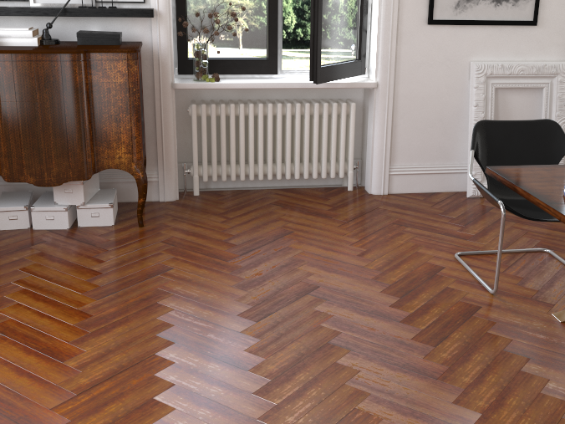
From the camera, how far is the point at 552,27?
18.9 feet

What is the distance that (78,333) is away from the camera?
3638 millimetres

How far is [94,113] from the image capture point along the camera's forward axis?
4853 millimetres

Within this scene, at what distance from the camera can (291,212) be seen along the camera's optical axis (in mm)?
5508

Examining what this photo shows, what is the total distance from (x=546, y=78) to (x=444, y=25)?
3.14ft

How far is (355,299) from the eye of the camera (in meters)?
4.03

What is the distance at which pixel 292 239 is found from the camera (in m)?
4.94

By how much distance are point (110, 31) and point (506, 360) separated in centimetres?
356

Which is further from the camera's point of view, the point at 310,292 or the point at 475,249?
the point at 475,249

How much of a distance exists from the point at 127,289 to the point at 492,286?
6.78ft

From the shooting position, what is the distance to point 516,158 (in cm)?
443

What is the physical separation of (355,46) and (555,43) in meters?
1.60

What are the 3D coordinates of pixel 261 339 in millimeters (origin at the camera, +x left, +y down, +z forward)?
(102, 615, 3587)

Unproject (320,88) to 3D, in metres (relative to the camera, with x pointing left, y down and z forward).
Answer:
(-0.30, -0.97, 5.83)

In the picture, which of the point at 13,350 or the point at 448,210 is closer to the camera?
the point at 13,350

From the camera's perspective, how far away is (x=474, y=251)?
15.4ft

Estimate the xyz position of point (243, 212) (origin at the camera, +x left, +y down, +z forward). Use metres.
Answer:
(0.29, 0.01, 5.48)

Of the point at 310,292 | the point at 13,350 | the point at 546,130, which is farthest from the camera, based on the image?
the point at 546,130

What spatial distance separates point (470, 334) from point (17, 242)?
2936 millimetres

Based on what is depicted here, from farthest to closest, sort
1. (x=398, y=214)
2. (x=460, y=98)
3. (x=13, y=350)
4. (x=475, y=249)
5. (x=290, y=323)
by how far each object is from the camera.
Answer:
(x=460, y=98), (x=398, y=214), (x=475, y=249), (x=290, y=323), (x=13, y=350)

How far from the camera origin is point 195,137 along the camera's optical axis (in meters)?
5.76

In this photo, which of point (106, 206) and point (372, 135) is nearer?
point (106, 206)

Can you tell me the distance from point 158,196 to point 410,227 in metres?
1.94
